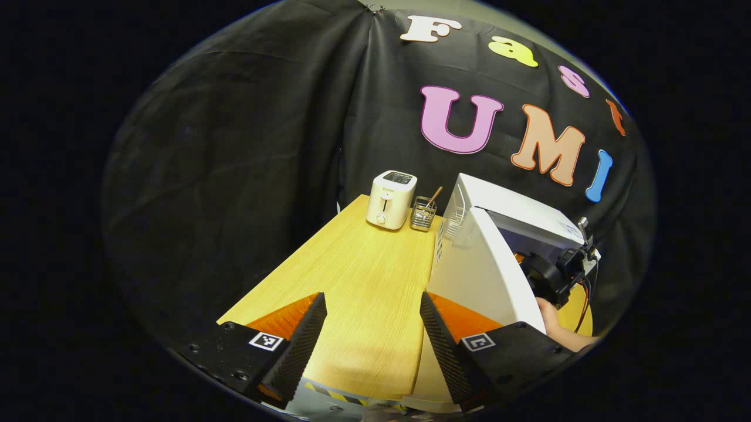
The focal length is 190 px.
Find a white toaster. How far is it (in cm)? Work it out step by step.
Location: (392, 191)
Edge pixels: (370, 194), (410, 204)
Size in the image = sqrt((410 - 370)**2 + (204 - 194)**2) = 41 px
Actual size ~ 12.4 cm
Depth = focal length * actual size / size in the image = 190 * 12.4 / 41 = 57.5 cm
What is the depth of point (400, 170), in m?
0.754
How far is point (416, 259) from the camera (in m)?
0.478
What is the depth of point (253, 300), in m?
0.267
